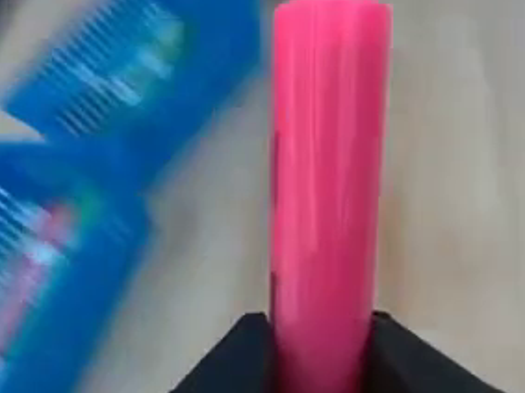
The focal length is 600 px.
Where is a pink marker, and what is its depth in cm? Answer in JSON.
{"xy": [331, 38], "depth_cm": 8.0}
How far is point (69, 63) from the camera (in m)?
0.394
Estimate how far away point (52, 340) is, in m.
0.269
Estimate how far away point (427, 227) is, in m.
0.278
